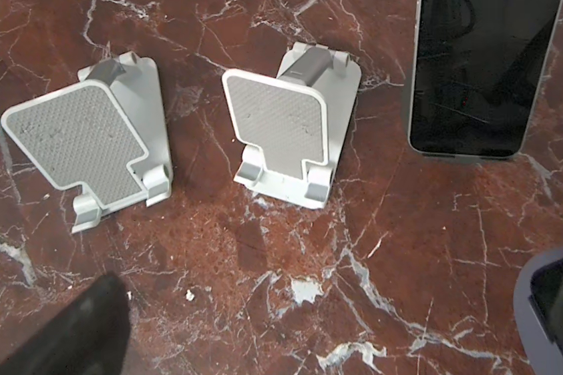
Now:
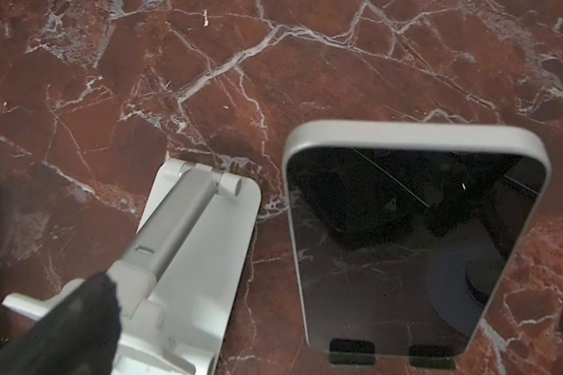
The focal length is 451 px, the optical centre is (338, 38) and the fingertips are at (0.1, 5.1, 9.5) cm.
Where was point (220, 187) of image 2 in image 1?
[335, 60]
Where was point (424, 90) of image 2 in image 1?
[479, 7]
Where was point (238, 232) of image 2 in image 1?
[345, 97]
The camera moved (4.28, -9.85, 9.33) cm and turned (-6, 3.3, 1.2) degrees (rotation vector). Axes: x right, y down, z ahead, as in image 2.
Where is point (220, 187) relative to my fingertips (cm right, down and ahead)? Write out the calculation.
Match in image 1: (335, 60)
Lens distortion: small
With the camera's turn undone = (335, 60) rotated by (6, -3.3, -1.2) degrees = (309, 13)
Shift in y = 13 - 187 = -174 px
Pixels from centre = 13 - 38 = -25 px
Depth = (focal length × move down - pixels from centre × move ahead) / shift = (451 × (-9.85) - (-25) × 9.33) / (-174) = (-4442.35 - (-233.25)) / (-174) = -4209.1 / (-174) = 24.2 cm
Right of the camera ≈ -6.3 cm
Down from the camera ≈ 7.5 cm
From the fingertips = (right, down, depth) - fingertips = (-6.3, 7.5, 24.2) - (0.1, 5.1, 9.5) = (-6.4, 2.4, 14.7) cm
Between the fingers? no
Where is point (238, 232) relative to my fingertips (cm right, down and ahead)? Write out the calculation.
Match in image 1: (345, 97)
Lens distortion: small
With the camera's turn undone = (345, 97) rotated by (6, -3.3, -1.2) degrees = (320, 50)
Shift in y = 50 - 232 = -182 px
Pixels from centre = 50 - 38 = 12 px
Depth = (focal length × move down - pixels from centre × move ahead) / shift = (451 × (-9.85) - 12 × 9.33) / (-182) = (-4442.35 - 111.96) / (-182) = -4554.31 / (-182) = 25.0 cm
Right of the camera ≈ -5.6 cm
Down from the camera ≈ 10.0 cm
From the fingertips = (right, down, depth) - fingertips = (-5.6, 10.0, 25.0) - (0.1, 5.1, 9.5) = (-5.7, 4.9, 15.5) cm
Between the fingers? no
